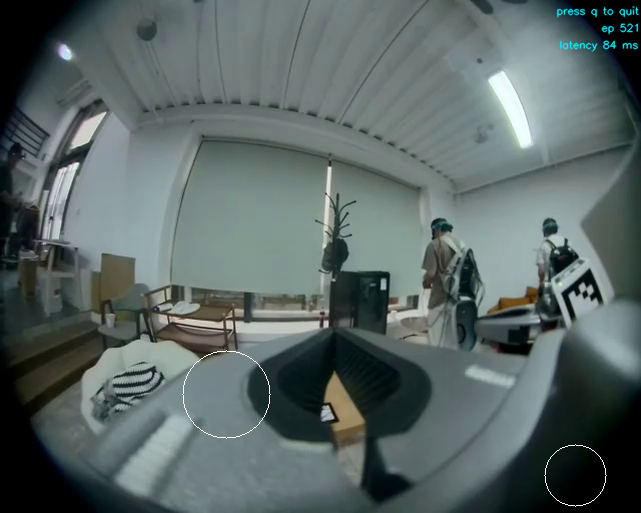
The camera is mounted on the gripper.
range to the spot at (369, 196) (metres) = 1.93
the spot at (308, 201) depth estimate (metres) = 1.66
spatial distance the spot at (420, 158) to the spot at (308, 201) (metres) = 1.92
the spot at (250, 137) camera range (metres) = 1.42
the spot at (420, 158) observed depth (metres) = 1.92
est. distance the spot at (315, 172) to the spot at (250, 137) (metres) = 0.90
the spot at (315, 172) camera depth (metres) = 1.70
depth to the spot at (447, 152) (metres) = 1.64
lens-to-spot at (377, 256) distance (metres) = 1.93
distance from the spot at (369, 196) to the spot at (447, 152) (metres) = 1.46
